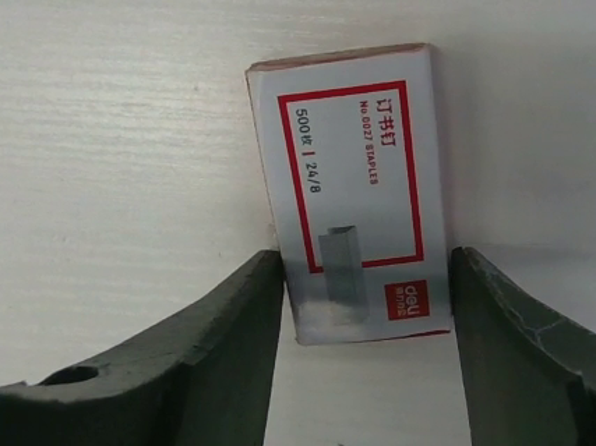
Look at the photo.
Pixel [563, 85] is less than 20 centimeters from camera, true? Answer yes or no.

yes

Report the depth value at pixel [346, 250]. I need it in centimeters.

~14 centimeters

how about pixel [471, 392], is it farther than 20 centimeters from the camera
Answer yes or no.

no

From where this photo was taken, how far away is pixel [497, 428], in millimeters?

~94 millimeters

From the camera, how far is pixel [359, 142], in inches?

~5 inches

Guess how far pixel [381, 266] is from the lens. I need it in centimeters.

~14 centimeters

